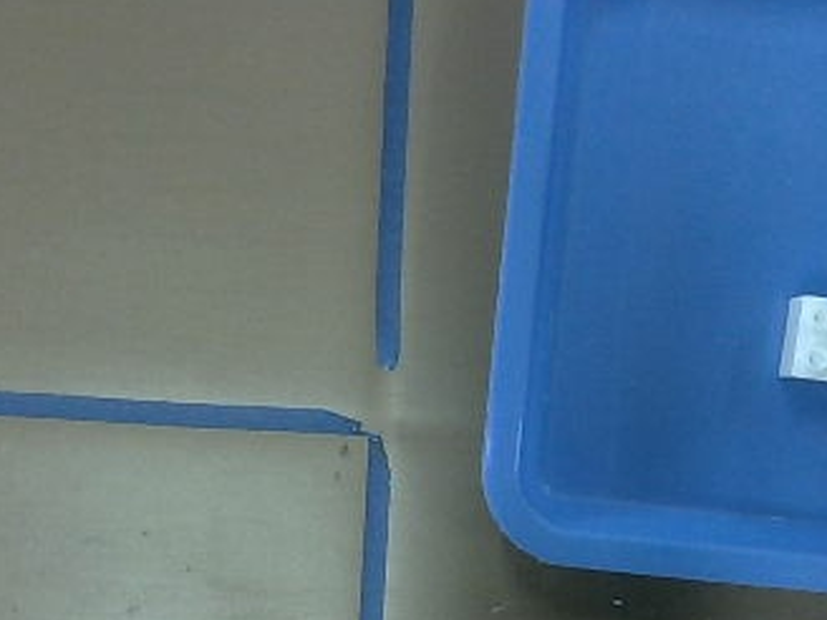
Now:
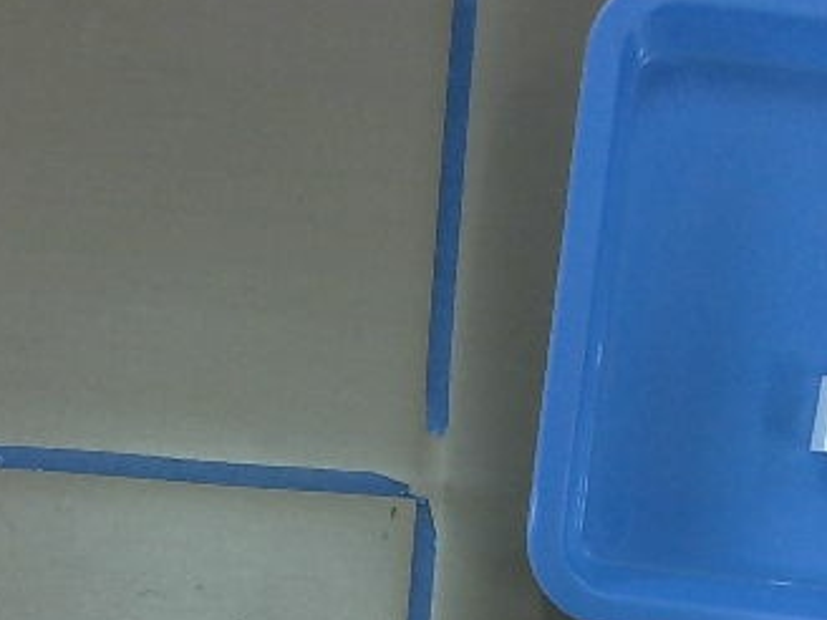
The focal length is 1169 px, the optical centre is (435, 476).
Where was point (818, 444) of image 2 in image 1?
[786, 370]
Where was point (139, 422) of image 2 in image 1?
[77, 362]
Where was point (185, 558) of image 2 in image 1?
[129, 503]
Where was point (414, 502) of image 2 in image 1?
[366, 440]
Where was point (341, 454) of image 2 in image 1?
[288, 392]
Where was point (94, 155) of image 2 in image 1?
[19, 80]
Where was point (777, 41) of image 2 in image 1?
out of view
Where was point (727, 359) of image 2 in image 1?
[691, 281]
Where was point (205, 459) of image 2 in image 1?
[146, 400]
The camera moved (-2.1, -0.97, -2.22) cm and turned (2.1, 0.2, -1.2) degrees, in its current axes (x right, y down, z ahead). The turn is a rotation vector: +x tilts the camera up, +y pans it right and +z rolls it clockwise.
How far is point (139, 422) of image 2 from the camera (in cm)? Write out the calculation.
Match in image 1: (77, 362)
Lens distortion: small
Without the rotation = (77, 362) rotated by (-2.1, -0.2, 1.2) degrees = (76, 398)
Shift in x = 76 - 139 = -63 px
Pixels from centre = 76 - 435 = -359 px
Depth = (focal length * move right - pixels from centre * move ahead) / shift = (1169 * (-2.1) - (-359) * (-2.22)) / (-63) = (-2454.9 - 796.98) / (-63) = -3251.88 / (-63) = 51.6 cm
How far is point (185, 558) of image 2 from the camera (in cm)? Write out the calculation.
Match in image 1: (129, 503)
Lens distortion: small
Without the rotation = (129, 503) rotated by (-2.1, -0.2, 1.2) degrees = (123, 539)
Shift in x = 123 - 185 = -62 px
Pixels from centre = 123 - 435 = -312 px
Depth = (focal length * move right - pixels from centre * move ahead) / shift = (1169 * (-2.1) - (-312) * (-2.22)) / (-62) = (-2454.9 - 692.64) / (-62) = -3147.54 / (-62) = 50.8 cm
